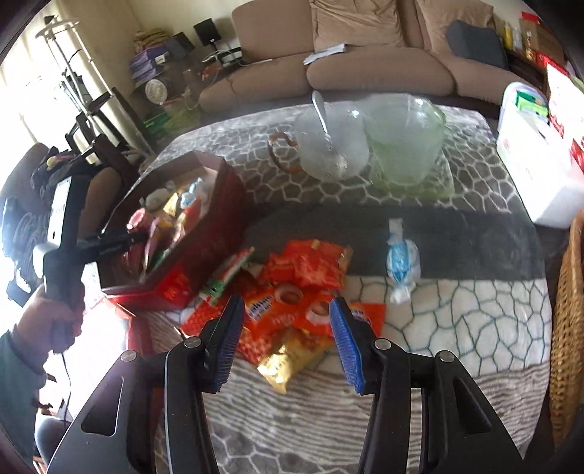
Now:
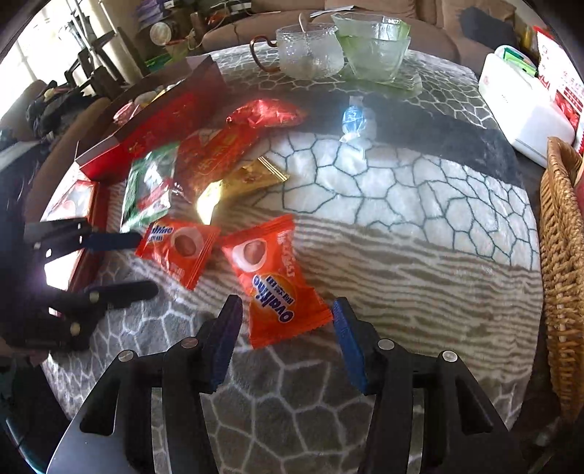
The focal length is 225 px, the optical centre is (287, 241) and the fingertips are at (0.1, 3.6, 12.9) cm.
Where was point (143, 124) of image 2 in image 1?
[173, 268]
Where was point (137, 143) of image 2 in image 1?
[170, 286]
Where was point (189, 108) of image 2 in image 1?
[218, 241]
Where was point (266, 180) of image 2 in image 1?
[324, 343]
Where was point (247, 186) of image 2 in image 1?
[311, 355]
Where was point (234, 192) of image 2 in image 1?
[301, 364]
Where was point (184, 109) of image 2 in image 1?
[213, 243]
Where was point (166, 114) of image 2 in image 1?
[195, 252]
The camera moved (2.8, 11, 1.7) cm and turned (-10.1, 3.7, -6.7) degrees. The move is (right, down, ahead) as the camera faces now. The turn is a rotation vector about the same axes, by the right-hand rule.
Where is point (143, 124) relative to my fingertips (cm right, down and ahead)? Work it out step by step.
In image 1: (173, 268)
Lens distortion: too large to triangulate
Estimated depth ~ 19.3 cm
Right of the camera ~ -16.6 cm
Down from the camera ~ -13.4 cm
Offset = (right, down, depth) - fingertips = (-16.6, -13.4, 19.3) - (0.1, 3.6, 12.9) = (-16.7, -17.0, 6.4) cm
Between the fingers? no
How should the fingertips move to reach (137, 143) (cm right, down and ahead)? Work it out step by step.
In image 1: (170, 286)
Lens distortion: too large to triangulate
Estimated depth ~ 20.1 cm
Right of the camera ~ -17.5 cm
Down from the camera ~ -11.5 cm
Offset = (right, down, depth) - fingertips = (-17.5, -11.5, 20.1) - (0.1, 3.6, 12.9) = (-17.6, -15.1, 7.2) cm
Between the fingers? no
